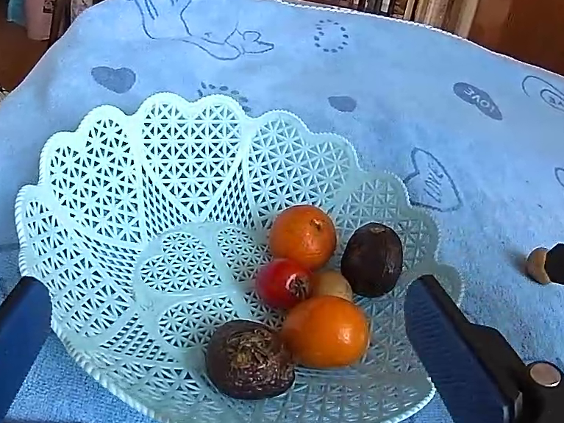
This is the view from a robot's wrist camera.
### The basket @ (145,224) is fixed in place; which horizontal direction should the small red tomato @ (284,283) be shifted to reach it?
Left.

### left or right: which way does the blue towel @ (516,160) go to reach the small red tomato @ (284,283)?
Left.

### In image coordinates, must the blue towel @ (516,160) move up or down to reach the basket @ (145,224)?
Down.

